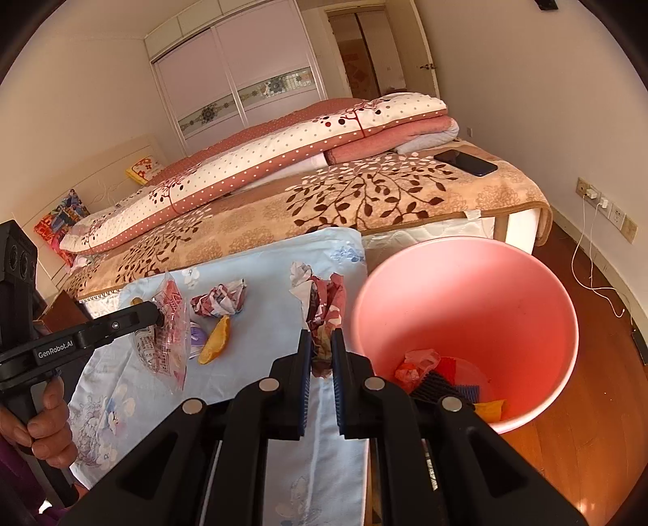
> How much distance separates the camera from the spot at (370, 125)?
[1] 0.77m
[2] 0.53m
2
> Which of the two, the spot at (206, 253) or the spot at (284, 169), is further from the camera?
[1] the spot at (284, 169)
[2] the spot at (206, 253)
1
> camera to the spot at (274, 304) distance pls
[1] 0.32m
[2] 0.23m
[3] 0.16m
1
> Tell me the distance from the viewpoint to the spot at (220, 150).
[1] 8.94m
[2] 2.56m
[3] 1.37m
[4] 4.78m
3
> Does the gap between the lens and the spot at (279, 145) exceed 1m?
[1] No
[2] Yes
1
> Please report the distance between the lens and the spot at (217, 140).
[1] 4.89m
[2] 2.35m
2
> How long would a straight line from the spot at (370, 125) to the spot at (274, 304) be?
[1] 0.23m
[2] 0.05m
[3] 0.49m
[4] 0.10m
3
